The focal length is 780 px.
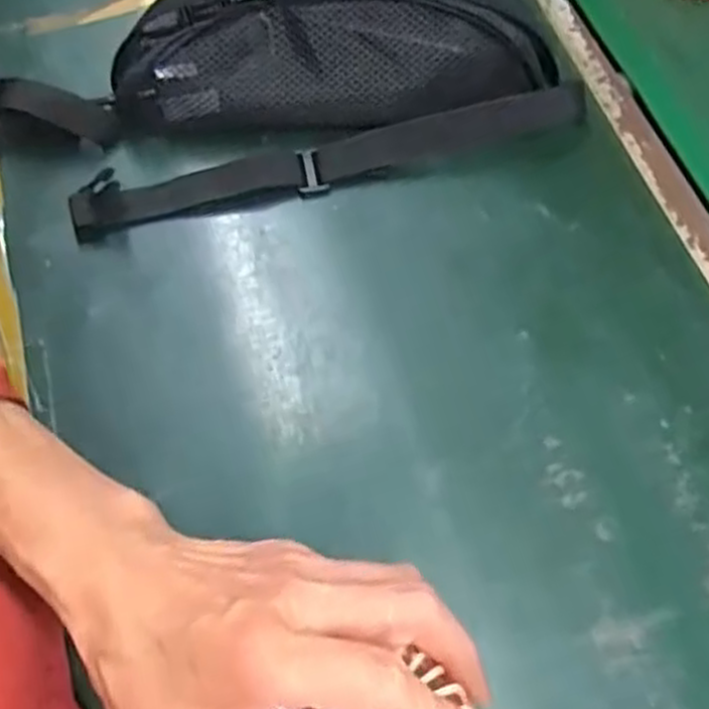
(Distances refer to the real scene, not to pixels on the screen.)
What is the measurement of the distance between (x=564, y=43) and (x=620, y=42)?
4.8 centimetres

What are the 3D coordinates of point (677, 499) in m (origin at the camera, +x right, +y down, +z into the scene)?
(0.164, 0.071, 0.422)

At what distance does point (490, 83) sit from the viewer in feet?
1.529

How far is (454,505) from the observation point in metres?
0.417

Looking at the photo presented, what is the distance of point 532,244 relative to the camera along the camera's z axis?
0.478 meters

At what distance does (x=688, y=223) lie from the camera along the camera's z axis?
485mm

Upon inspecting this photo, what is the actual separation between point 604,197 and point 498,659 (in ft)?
0.891

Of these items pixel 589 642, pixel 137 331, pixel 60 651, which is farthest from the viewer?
pixel 137 331

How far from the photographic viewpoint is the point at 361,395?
0.436 metres

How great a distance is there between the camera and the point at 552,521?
416mm

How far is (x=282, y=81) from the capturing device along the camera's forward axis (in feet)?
1.565

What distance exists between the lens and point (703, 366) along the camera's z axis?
44.8 cm

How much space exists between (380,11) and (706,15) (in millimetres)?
265

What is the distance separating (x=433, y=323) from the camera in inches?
17.64

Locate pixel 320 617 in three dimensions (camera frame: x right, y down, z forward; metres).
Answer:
(-0.013, 0.091, 0.289)

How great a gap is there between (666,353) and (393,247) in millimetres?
165

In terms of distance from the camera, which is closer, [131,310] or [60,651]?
[60,651]

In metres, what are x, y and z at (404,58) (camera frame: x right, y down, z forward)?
(0.031, -0.186, 0.472)

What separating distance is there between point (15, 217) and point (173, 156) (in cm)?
10.6

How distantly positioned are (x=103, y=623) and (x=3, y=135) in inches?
12.98

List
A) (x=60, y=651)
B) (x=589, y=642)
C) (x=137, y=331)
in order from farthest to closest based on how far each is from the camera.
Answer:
1. (x=137, y=331)
2. (x=589, y=642)
3. (x=60, y=651)

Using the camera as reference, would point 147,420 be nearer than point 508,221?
Yes

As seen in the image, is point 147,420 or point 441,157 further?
point 441,157
